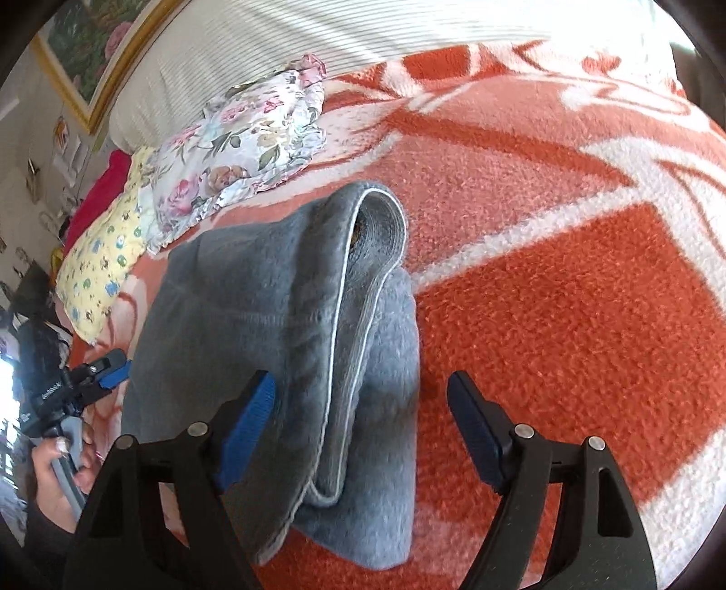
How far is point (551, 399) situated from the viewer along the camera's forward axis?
3.96 inches

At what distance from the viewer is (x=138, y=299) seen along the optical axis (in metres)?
0.429

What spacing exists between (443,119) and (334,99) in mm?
258

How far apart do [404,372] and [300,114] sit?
458 mm

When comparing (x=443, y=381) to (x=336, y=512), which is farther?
(x=443, y=381)

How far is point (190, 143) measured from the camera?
1.388ft

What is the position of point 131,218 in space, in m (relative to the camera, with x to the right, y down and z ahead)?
(-0.516, -0.179, 0.449)

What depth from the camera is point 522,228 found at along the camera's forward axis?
0.514ft

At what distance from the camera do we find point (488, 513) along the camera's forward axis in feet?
0.281

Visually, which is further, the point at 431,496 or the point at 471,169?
the point at 471,169

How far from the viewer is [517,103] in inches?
8.86

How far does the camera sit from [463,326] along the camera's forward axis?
0.142 metres

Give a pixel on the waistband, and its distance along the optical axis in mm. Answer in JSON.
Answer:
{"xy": [377, 227], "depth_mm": 137}

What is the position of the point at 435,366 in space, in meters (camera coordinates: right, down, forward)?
(0.038, 0.035, 0.137)

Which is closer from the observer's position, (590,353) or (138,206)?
(590,353)

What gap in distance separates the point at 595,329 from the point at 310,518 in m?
0.166

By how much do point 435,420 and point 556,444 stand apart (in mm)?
65

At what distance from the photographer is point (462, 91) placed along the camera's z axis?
11.45 inches
